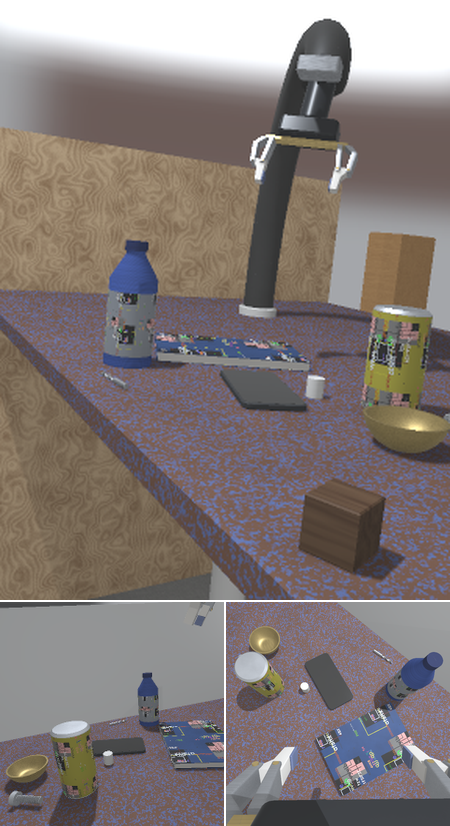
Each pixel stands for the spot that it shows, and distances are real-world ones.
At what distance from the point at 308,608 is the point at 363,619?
0.515 meters

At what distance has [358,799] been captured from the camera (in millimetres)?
387

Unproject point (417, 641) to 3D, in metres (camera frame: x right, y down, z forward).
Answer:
(0.382, -0.349, 0.754)

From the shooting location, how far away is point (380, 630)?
85.5cm

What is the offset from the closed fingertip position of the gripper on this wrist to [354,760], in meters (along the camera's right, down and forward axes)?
(0.029, 0.080, 0.242)

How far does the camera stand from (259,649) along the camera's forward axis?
0.438 m

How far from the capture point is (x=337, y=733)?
0.399 m

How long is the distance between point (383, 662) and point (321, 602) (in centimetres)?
26.7

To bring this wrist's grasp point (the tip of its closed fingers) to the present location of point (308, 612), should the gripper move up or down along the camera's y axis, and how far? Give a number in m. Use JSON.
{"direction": "up", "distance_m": 0.346}

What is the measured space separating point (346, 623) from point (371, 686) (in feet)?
0.694

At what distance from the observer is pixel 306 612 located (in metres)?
0.472

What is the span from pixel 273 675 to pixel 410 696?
1.187 feet

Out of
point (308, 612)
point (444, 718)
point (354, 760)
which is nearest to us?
point (354, 760)

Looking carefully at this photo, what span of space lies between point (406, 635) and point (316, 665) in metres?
0.576

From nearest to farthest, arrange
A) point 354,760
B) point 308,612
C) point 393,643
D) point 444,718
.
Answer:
point 354,760, point 444,718, point 308,612, point 393,643

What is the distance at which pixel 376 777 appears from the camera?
0.385 meters

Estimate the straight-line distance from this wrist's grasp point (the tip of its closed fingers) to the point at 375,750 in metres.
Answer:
0.269

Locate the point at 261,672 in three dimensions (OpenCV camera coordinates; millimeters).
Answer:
(-150, -82, 306)

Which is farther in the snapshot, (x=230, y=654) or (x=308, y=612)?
(x=308, y=612)

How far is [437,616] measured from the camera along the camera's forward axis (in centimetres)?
60.4

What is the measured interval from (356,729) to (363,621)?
2.501 feet

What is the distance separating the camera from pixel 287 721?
412 millimetres

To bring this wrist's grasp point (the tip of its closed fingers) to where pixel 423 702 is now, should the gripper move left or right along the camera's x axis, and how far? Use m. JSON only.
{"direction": "right", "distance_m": 0.231}

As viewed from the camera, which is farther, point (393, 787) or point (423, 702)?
point (423, 702)

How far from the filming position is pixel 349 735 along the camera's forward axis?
40.0cm

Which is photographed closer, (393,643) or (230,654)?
(230,654)

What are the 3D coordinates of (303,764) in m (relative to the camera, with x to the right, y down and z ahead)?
(-0.088, 0.128, 0.395)
